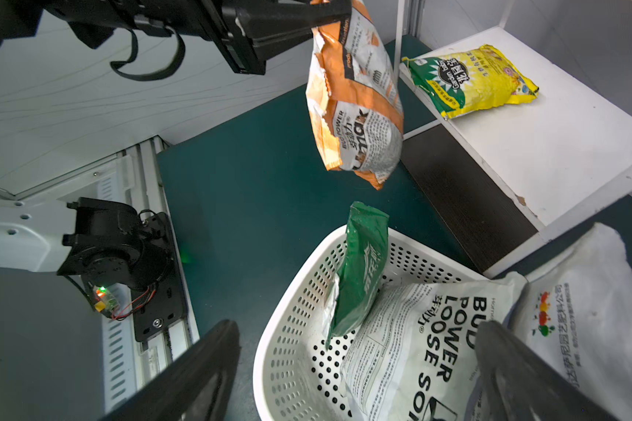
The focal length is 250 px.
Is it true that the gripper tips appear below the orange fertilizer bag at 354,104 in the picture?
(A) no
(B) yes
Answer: B
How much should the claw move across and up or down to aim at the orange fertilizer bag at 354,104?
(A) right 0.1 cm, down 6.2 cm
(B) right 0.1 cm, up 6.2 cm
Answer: B
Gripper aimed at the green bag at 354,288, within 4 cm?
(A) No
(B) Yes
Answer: A
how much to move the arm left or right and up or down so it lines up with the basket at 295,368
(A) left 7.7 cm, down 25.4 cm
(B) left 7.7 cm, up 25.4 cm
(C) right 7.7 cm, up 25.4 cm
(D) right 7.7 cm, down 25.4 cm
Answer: A
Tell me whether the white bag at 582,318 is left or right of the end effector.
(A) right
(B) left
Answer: A
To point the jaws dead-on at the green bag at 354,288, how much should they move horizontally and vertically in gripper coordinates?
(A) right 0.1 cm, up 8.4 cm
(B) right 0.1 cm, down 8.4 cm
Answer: B
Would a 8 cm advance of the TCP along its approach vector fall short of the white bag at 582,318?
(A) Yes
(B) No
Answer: B
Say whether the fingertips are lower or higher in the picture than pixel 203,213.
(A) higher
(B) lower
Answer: B
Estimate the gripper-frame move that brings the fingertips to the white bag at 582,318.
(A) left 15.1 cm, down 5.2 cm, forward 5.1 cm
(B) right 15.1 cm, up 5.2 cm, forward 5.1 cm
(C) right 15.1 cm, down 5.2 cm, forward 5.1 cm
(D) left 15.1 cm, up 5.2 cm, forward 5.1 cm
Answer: C
